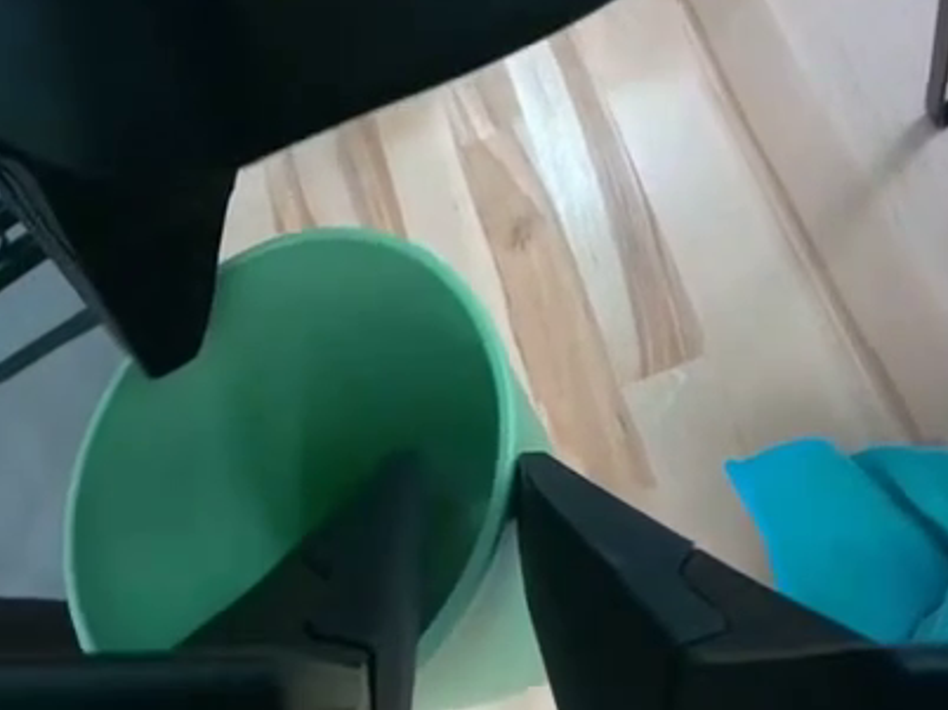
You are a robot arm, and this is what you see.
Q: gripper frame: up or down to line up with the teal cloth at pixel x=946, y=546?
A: It's down.
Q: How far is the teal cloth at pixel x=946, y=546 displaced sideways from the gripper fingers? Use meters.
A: 0.167 meters right, roughly.
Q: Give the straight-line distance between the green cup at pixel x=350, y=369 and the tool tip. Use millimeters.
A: About 62 millimeters straight-line.
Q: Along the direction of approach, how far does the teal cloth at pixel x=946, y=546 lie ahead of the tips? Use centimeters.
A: 11.8 centimeters more.
